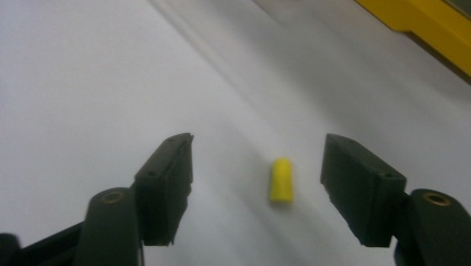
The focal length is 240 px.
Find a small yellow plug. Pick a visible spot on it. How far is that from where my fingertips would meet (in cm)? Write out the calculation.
Where the fingertips would meet: at (254, 147), depth ≈ 11.2 cm
Small yellow plug: at (281, 180), depth ≈ 13.9 cm
Forward = object depth - fingertip depth = 13.9 - 11.2 = 2.7 cm
Right of the fingertips ≈ 1.8 cm
Down from the fingertips ≈ 2.1 cm
Distance = √(forward² + right² + down²) = √(2.7² + 1.8² + 2.1²) = 3.9 cm
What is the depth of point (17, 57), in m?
0.163
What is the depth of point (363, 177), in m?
0.073
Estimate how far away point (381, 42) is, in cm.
17.1
